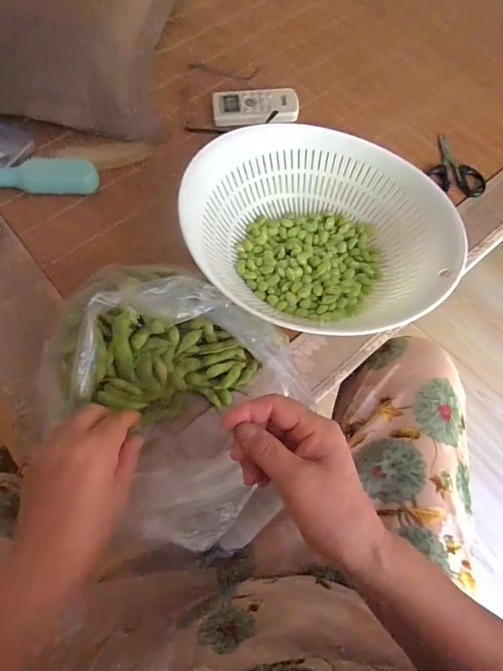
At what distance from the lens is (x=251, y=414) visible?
11.99 inches

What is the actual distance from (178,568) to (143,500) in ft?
0.396

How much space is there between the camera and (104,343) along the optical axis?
40.1 cm

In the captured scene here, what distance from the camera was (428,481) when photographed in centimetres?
41.3

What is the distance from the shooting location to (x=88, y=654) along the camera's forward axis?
37.4 centimetres

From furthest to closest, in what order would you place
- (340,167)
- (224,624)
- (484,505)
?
(484,505) → (340,167) → (224,624)

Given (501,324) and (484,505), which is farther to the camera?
(501,324)

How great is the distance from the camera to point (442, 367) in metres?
0.476

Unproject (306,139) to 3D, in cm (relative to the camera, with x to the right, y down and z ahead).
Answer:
(6.5, -23.2, 48.1)

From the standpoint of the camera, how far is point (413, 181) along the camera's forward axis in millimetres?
450

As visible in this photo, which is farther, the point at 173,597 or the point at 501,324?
the point at 501,324

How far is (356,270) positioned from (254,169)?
171mm

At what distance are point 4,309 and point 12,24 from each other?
43.7 cm

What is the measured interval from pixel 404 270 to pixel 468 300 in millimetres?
775

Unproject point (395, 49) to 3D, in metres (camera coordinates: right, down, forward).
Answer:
(0.242, -0.479, 0.684)

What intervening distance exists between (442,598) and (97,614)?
1.041 feet

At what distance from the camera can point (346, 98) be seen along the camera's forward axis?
0.734m

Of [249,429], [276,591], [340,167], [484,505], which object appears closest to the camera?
[249,429]

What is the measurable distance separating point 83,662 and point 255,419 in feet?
0.947

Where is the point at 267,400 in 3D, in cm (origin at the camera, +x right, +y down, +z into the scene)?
(1.2, 4.9, 30.6)

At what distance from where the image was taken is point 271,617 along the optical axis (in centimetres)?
35.7

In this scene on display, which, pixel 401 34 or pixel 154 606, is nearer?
pixel 154 606

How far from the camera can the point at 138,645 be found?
385mm
